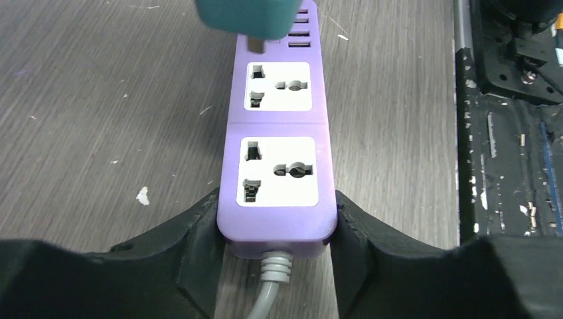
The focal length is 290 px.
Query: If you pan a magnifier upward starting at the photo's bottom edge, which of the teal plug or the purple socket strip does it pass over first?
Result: the purple socket strip
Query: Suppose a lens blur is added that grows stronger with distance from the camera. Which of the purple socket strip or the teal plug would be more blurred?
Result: the purple socket strip
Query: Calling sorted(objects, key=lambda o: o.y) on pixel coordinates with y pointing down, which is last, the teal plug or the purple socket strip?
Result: the purple socket strip
